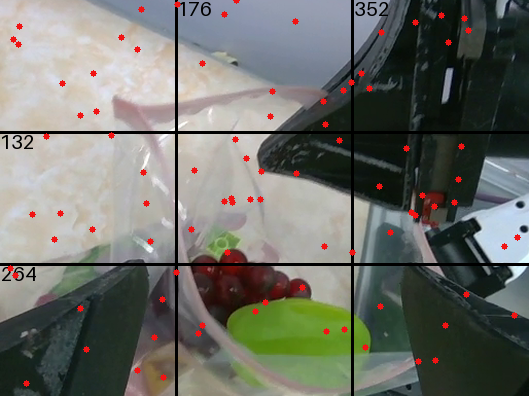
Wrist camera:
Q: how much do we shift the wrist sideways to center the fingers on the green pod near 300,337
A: Right: 0.6 inches
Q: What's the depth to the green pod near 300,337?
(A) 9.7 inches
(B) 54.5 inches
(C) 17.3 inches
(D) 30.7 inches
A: A
